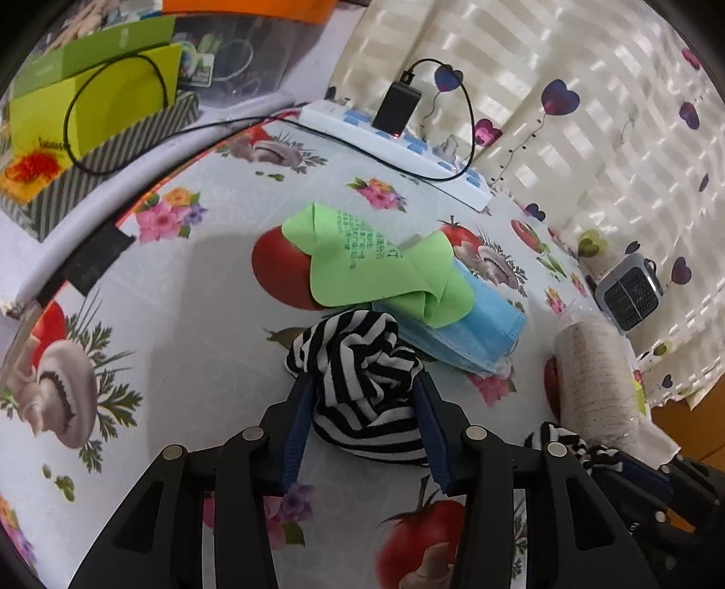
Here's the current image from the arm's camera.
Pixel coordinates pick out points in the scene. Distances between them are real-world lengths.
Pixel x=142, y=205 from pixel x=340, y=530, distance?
About 9.0in apart.
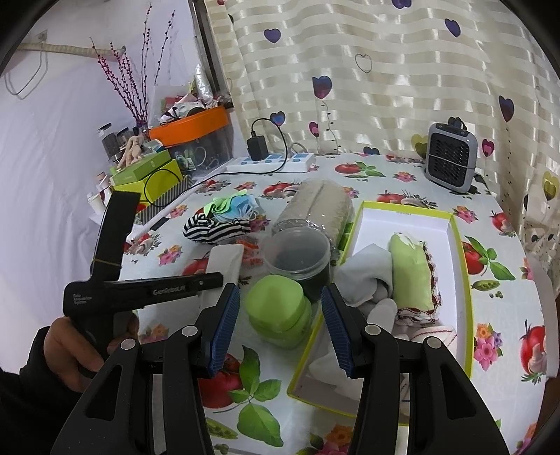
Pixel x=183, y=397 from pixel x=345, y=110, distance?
About 23.7in apart.
